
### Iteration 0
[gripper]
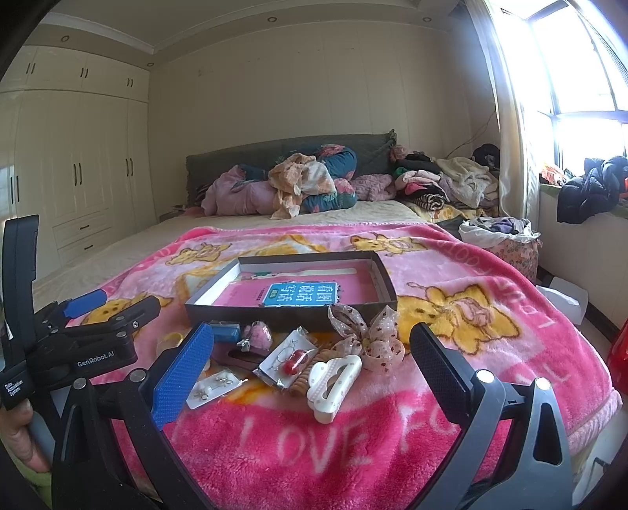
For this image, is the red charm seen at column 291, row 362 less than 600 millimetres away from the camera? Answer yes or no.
Yes.

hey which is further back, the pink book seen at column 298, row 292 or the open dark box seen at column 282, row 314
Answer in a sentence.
When the pink book seen at column 298, row 292 and the open dark box seen at column 282, row 314 are compared by camera distance, the farther is the pink book.


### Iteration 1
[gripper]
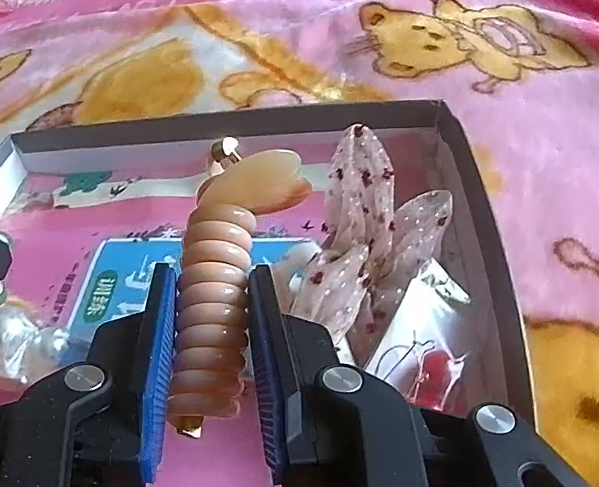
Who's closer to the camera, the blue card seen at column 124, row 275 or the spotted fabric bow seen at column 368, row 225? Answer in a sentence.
In this photo, of the blue card seen at column 124, row 275 and the spotted fabric bow seen at column 368, row 225, the one closer to the camera is the spotted fabric bow.

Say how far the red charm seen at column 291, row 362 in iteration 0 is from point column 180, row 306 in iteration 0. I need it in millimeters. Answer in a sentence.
The 3D distance between the red charm seen at column 291, row 362 in iteration 0 and point column 180, row 306 in iteration 0 comes to 265 millimetres.

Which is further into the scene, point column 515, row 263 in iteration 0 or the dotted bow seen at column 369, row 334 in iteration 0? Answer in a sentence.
Of point column 515, row 263 in iteration 0 and the dotted bow seen at column 369, row 334 in iteration 0, the one farther from the camera is point column 515, row 263 in iteration 0.

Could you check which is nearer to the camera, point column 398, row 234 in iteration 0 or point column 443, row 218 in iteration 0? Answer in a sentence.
Of point column 398, row 234 in iteration 0 and point column 443, row 218 in iteration 0, the shallower in depth is point column 398, row 234 in iteration 0.

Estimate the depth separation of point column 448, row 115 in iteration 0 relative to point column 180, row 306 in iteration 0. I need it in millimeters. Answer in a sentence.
Point column 448, row 115 in iteration 0 sits deeper in the scene than point column 180, row 306 in iteration 0, by 1557 millimetres.

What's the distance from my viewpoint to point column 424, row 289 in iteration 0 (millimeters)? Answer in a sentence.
Point column 424, row 289 in iteration 0 appears at a camera distance of 387 millimetres.

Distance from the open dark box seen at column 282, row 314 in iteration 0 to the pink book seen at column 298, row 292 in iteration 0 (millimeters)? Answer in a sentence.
A string stretched from the pink book seen at column 298, row 292 in iteration 0 to the open dark box seen at column 282, row 314 in iteration 0 would measure 112 millimetres.

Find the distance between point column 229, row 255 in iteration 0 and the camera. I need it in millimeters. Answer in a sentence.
The depth of point column 229, row 255 in iteration 0 is 665 millimetres.

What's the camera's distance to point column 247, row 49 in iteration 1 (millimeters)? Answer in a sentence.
Point column 247, row 49 in iteration 1 is at a depth of 454 millimetres.

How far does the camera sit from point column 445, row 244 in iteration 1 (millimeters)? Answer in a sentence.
Point column 445, row 244 in iteration 1 sits 256 millimetres from the camera.

